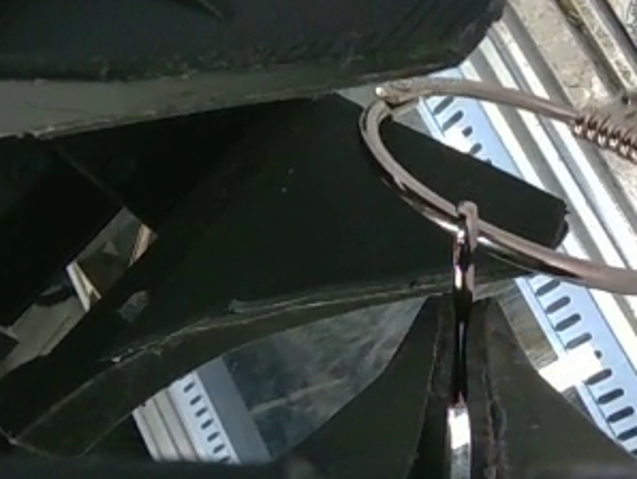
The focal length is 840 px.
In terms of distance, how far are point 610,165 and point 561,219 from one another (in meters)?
0.273

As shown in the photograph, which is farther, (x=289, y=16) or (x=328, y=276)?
(x=328, y=276)

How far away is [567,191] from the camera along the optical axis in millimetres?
430

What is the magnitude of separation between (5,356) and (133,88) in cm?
9.1

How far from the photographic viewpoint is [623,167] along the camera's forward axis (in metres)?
0.404

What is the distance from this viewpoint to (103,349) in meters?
0.177

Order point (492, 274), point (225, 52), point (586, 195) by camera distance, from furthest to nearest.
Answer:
point (586, 195)
point (492, 274)
point (225, 52)

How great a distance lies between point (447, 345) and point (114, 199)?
89mm

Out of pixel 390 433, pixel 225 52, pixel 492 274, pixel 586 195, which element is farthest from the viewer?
pixel 586 195

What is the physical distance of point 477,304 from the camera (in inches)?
5.11

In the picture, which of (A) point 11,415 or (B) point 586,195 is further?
(B) point 586,195

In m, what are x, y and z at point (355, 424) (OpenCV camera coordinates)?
(0.004, 0.019, 0.088)

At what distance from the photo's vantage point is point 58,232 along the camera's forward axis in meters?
0.182

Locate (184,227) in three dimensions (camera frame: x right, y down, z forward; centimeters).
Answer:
(-2.7, -0.3, 17.9)

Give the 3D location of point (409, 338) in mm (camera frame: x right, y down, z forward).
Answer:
(13, 14, 116)

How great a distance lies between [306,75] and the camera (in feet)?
0.356

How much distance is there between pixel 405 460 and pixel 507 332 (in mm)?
46

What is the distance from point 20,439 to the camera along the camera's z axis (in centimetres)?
17.7

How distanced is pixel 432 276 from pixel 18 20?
0.268 feet

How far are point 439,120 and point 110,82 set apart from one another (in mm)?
387

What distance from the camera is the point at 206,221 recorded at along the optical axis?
0.585ft

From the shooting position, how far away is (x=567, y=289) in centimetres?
44.2

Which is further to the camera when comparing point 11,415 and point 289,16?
point 11,415
